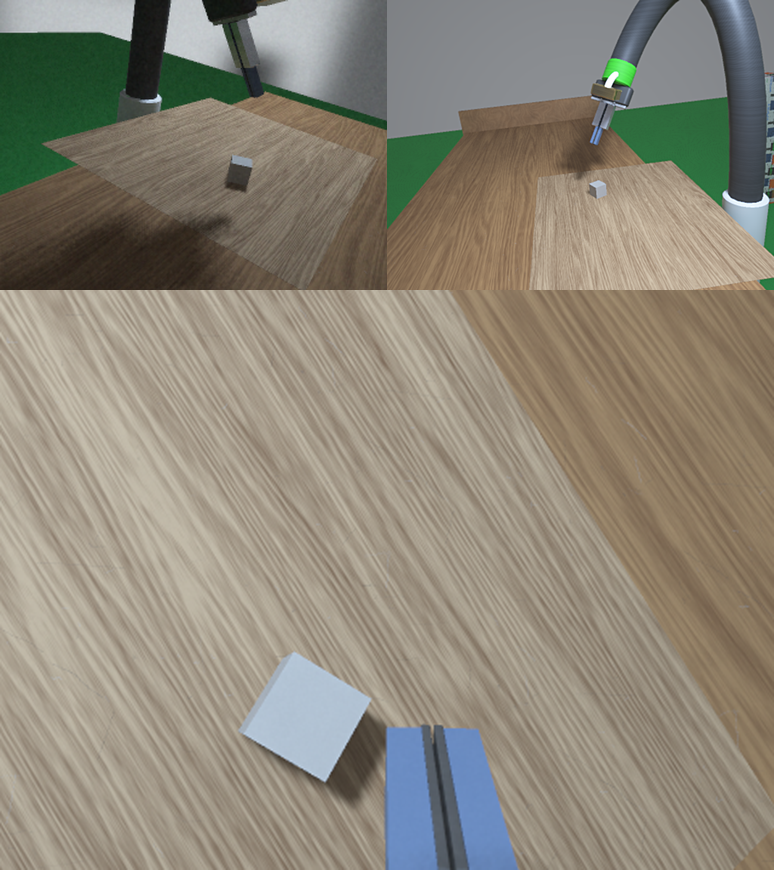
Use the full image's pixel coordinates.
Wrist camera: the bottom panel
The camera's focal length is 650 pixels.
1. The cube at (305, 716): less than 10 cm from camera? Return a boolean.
false
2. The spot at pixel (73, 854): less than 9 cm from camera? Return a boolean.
false
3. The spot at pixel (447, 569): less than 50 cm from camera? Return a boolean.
true
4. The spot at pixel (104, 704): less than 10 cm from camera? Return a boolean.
false
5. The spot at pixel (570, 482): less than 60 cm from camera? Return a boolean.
true
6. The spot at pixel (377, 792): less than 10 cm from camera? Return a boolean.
false
